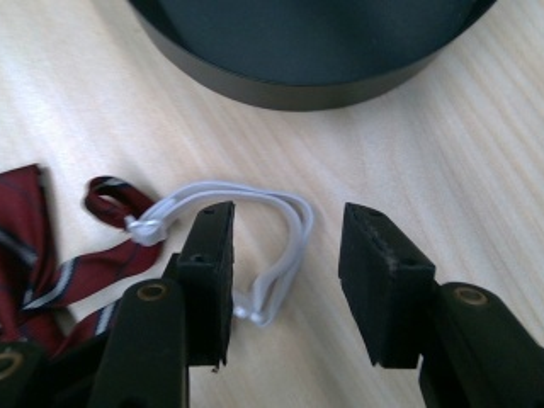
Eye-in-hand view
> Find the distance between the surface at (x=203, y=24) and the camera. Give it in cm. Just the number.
14.4
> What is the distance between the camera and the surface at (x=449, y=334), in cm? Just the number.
6.3
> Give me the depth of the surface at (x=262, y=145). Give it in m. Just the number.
0.146
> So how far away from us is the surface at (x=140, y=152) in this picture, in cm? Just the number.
14.3
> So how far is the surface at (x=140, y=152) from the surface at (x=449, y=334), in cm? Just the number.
12.2
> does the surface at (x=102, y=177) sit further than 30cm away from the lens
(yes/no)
no
